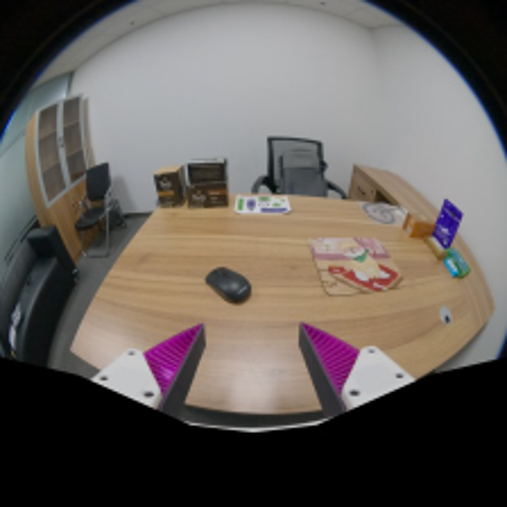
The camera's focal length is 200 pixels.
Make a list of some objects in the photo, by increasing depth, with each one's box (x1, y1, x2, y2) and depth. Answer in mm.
1. black computer mouse: [206, 267, 251, 303]; 396 mm
2. cartoon mouse pad: [308, 238, 403, 294]; 470 mm
3. small orange box: [403, 213, 435, 238]; 547 mm
4. brown cardboard box: [154, 165, 186, 208]; 658 mm
5. brown cardboard box: [188, 181, 229, 208]; 666 mm
6. black chair: [251, 136, 346, 199]; 1233 mm
7. black chair: [75, 163, 127, 258]; 1740 mm

